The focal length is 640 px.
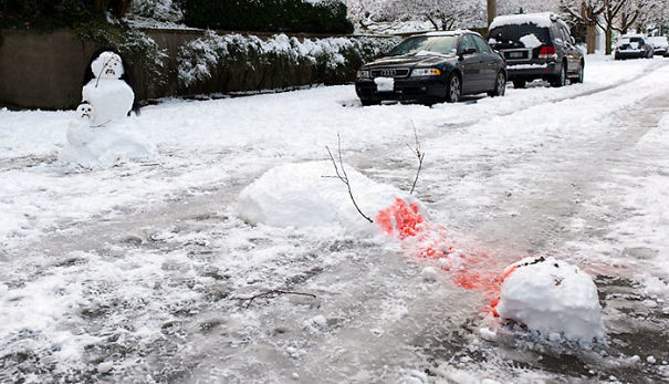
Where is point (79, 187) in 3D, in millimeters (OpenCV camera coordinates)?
(-2246, -39, 5668)

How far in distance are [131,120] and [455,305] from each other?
520 centimetres

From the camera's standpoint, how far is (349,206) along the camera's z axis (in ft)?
14.1

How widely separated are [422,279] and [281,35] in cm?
1473

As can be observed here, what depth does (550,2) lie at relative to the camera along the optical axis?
49719 millimetres

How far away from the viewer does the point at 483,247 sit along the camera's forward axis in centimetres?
389

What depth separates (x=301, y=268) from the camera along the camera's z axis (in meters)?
3.53

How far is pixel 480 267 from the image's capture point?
3551 mm

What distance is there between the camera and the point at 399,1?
1671 inches

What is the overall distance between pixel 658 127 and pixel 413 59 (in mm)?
5262

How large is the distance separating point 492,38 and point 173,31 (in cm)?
851

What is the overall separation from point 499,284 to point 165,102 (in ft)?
41.1

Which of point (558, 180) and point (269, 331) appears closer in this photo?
point (269, 331)

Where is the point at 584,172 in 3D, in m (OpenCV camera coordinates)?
(2.34, -0.19, 6.04)

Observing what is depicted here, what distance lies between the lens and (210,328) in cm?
281

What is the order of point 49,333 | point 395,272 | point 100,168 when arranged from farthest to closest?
point 100,168 → point 395,272 → point 49,333

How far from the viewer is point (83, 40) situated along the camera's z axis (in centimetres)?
1277

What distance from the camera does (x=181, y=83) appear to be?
49.6 feet

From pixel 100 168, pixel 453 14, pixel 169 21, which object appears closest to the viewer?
pixel 100 168

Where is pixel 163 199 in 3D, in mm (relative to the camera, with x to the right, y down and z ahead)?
(-1390, 63, 5227)

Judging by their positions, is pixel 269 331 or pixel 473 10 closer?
pixel 269 331

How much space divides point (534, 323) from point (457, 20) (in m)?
44.6

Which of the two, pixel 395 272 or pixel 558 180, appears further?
pixel 558 180
